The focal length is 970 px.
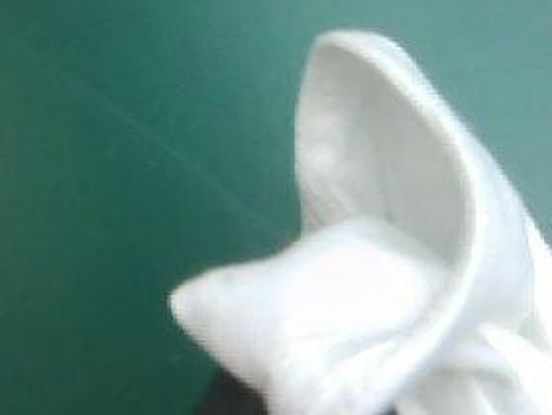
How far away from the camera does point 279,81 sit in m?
0.23

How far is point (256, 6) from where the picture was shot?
0.759 feet

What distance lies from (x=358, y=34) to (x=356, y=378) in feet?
0.42

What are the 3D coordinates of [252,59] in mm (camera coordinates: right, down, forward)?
(-6, -35, 229)

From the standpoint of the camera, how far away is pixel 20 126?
0.24m

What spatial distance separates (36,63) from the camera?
0.24 meters

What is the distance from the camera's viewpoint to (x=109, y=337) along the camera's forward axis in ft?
0.73

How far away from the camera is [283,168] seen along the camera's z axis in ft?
0.73

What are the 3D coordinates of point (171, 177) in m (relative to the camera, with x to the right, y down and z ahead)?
(-0.024, -0.007, 0.226)

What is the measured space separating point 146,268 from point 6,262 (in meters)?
0.03

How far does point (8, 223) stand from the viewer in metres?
0.23

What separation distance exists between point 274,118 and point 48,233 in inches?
2.34

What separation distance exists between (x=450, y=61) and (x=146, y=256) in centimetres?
8.3

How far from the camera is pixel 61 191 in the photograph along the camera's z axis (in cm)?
23.1

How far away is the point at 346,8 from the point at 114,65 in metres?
0.06

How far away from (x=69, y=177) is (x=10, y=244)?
0.02 meters

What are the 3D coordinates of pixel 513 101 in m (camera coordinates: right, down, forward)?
(0.053, -0.024, 0.216)

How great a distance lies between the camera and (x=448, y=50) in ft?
0.72
